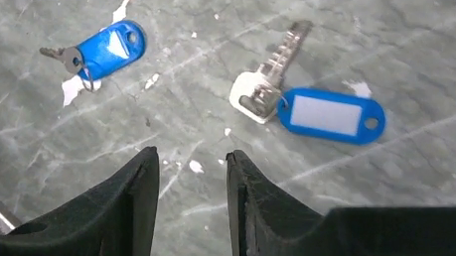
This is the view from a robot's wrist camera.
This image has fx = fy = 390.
Depth of the blue tag at pixel (323, 114) from the viewer, in centimeters? Digits only.
Answer: 18.0
What's the physical length of the blue tag at pixel (323, 114), in centimeters? Digits only.
Answer: 4.9
Would you mind estimating how wide the blue tag at pixel (323, 114) is, in centimeters? Digits only.
Answer: 2.2
